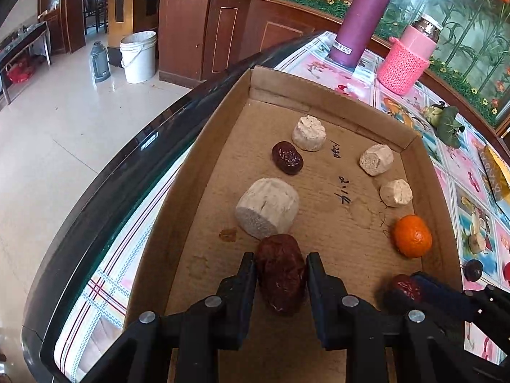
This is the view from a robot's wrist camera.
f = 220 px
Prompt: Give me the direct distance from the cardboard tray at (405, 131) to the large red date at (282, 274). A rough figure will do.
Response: 216 millimetres.

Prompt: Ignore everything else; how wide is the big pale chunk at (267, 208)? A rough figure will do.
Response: 33 millimetres.

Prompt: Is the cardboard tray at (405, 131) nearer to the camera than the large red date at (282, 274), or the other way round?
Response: The large red date.

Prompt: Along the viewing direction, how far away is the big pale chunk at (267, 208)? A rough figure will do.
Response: 118 millimetres.

